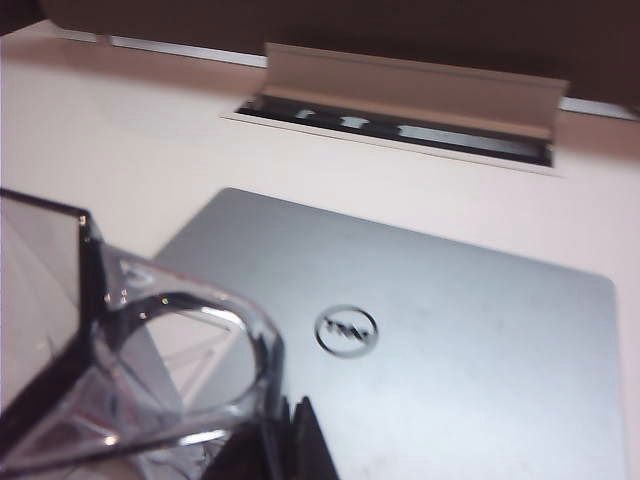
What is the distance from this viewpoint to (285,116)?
0.562 metres

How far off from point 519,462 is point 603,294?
144mm

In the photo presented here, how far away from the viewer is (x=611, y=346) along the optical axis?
0.282m

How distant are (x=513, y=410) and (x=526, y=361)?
0.035 metres

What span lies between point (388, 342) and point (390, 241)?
9.5cm

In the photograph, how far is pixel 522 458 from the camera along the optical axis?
9.16 inches

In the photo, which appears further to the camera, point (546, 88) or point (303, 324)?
point (546, 88)

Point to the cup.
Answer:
(150, 340)

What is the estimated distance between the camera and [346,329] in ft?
0.959

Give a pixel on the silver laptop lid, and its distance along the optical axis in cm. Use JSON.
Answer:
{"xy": [470, 330], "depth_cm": 29.1}

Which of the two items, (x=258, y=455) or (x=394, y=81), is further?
(x=394, y=81)

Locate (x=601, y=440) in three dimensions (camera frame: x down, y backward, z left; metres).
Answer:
(0.106, -0.238, -0.144)

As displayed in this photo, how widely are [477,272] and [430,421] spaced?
123 millimetres

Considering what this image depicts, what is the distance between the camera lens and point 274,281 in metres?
0.324

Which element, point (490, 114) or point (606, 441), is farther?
point (490, 114)

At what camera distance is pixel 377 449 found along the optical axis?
236 mm

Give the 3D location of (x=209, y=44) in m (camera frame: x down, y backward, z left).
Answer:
(-0.283, -0.666, 0.169)

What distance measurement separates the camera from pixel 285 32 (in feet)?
1.986

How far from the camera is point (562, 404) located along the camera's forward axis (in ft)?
0.833
